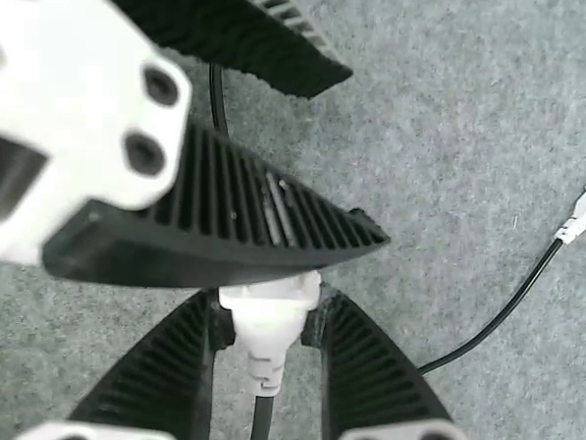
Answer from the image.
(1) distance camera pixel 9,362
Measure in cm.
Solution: The depth is 19.1cm.
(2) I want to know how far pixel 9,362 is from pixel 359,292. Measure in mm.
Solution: Roughly 163mm in a straight line.
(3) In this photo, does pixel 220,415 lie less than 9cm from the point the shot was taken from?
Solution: No
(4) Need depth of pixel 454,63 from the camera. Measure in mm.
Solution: Roughly 215mm.
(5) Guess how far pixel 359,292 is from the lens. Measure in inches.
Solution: It's about 9.1in away.
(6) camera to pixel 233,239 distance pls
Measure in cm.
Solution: Close to 6.4cm.
